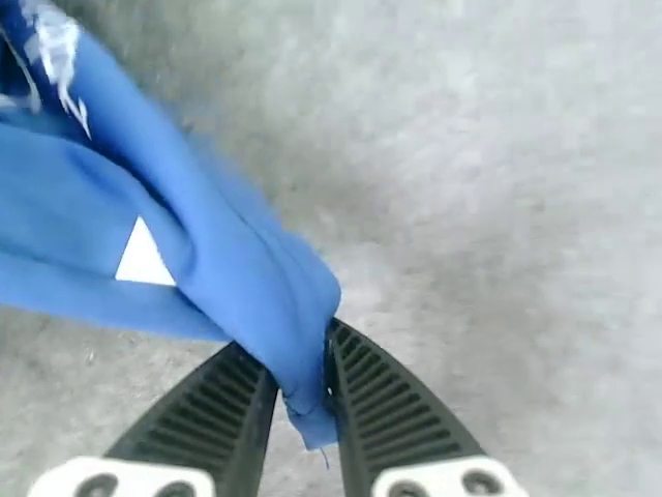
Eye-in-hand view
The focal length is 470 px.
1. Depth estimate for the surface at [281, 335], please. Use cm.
11.7 centimetres
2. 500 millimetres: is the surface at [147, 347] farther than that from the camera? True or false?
false
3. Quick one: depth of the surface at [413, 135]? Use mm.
259 millimetres
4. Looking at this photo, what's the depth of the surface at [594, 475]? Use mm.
327 millimetres
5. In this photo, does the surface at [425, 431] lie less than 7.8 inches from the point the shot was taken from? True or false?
true
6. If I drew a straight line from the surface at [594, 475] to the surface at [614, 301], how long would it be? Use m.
0.126 metres
